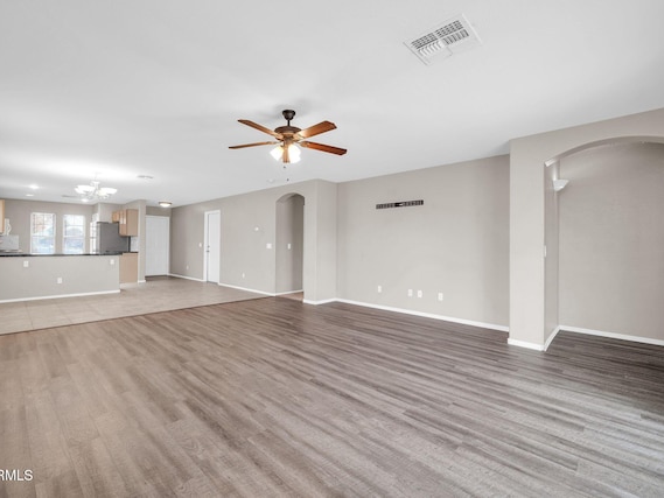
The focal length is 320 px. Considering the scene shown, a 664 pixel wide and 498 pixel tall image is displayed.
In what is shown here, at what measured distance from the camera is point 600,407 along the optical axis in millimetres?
2556

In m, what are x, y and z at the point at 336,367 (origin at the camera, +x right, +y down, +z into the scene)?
(0.04, 1.19, 3.24)

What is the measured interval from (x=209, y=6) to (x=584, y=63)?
8.60 ft

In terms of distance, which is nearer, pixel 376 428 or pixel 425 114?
pixel 376 428

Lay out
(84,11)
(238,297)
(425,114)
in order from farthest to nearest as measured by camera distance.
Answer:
(238,297), (425,114), (84,11)

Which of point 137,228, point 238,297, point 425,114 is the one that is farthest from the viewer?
point 137,228

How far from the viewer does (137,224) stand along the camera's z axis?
30.8 ft

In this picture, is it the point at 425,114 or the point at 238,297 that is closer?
the point at 425,114

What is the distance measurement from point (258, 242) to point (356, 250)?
2636 millimetres

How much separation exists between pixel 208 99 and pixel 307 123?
40.9 inches

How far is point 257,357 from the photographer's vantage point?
3.48m

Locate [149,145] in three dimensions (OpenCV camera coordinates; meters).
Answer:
(-2.46, -1.40, 4.28)

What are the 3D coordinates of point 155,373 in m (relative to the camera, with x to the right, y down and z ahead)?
(-1.65, 1.17, 2.98)

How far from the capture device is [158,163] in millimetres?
5269

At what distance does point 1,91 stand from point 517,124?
4976mm

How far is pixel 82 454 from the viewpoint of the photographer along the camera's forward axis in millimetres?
1820

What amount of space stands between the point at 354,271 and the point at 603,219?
3.95 m

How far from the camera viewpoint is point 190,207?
404 inches

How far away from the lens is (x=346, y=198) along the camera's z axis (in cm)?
680

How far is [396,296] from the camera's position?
593 cm

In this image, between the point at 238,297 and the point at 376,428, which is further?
the point at 238,297

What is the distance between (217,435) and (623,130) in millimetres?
4548

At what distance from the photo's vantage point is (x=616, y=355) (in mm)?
3733
